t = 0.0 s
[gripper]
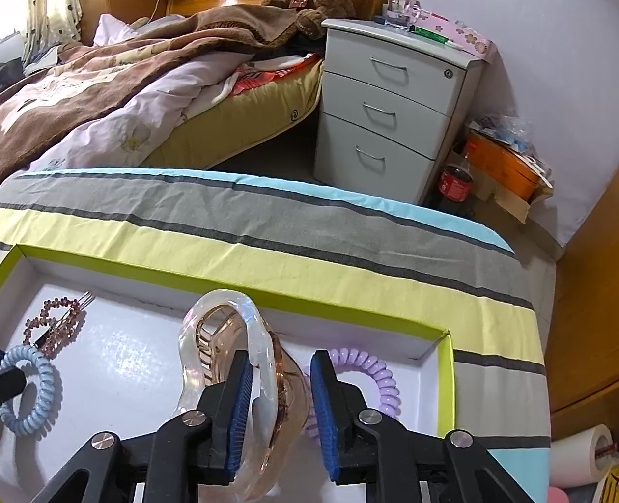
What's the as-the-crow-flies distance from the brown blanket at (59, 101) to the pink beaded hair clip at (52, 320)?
32 inches
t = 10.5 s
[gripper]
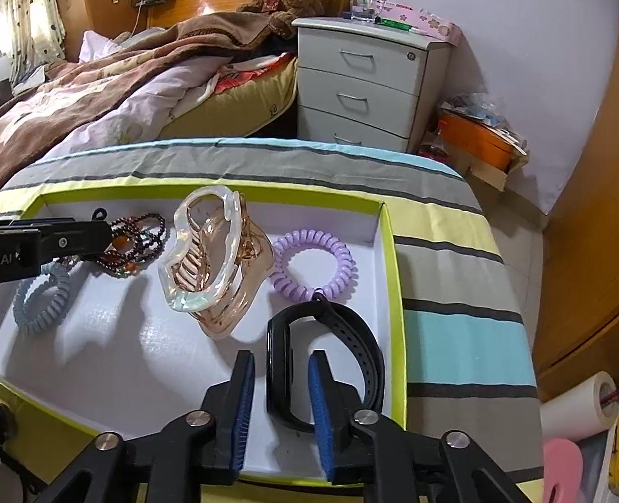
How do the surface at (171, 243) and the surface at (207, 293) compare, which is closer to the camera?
the surface at (207, 293)
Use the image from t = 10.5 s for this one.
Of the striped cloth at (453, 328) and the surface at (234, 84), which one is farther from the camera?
the surface at (234, 84)
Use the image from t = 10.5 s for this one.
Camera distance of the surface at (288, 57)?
34 inches
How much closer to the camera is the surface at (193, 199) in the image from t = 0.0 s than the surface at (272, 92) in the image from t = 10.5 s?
24 inches
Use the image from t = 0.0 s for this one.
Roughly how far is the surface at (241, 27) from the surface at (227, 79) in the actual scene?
10 inches
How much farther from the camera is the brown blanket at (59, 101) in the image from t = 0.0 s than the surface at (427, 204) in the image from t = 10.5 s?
12 inches
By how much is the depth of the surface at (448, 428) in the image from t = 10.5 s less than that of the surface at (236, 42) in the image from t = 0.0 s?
20 inches
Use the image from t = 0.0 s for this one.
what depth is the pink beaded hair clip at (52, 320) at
5 inches
